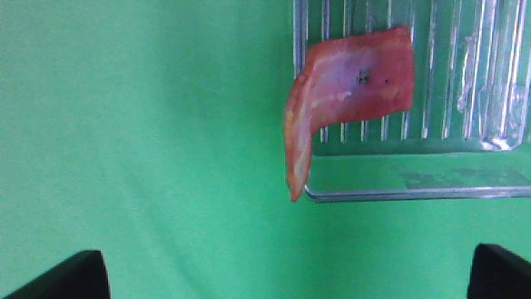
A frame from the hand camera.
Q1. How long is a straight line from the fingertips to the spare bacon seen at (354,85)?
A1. 13.6cm

